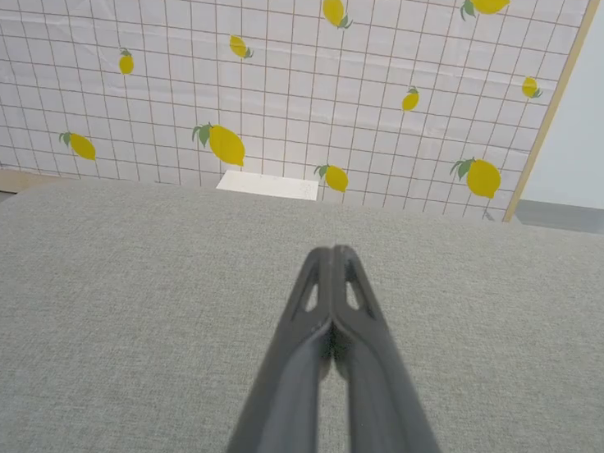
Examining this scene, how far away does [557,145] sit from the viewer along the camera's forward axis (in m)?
1.031

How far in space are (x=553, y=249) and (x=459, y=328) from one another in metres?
0.180

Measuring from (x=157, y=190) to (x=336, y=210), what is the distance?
191 millimetres

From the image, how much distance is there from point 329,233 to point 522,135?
2.258 ft

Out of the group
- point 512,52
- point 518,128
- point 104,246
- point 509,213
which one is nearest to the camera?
point 104,246

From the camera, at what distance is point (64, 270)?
0.999ft

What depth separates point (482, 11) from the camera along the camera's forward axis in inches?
28.88

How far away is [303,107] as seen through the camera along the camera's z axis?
33.92 inches

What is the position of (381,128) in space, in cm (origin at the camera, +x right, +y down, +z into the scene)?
(17.3, -21.5, 86.8)

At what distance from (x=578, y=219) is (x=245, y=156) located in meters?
0.975

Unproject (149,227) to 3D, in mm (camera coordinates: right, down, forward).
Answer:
(-134, 1, 357)

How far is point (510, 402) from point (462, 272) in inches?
4.87

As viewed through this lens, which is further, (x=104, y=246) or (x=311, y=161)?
(x=311, y=161)

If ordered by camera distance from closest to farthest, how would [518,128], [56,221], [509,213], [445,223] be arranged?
[56,221], [445,223], [518,128], [509,213]

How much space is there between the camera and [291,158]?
92.7cm

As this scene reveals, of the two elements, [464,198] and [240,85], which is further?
[464,198]

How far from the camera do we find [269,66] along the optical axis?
823mm

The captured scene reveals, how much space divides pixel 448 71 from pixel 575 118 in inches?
17.95

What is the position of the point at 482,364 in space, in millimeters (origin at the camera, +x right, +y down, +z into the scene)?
(113, 87, 244)

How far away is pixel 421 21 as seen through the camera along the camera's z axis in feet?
2.471

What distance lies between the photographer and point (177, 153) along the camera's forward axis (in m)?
0.950

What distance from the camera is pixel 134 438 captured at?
0.196 m
